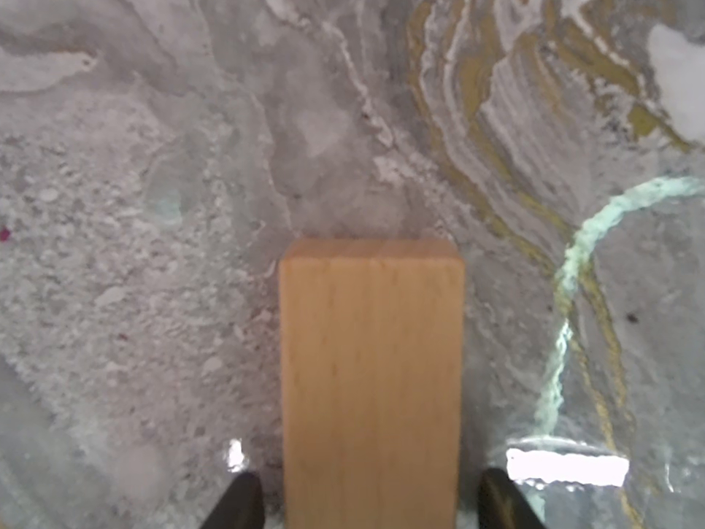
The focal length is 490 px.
Lining the jaws up with the tan wood building block seen at (369, 391) requires a translation of 0.00 m to the left and 0.03 m up.
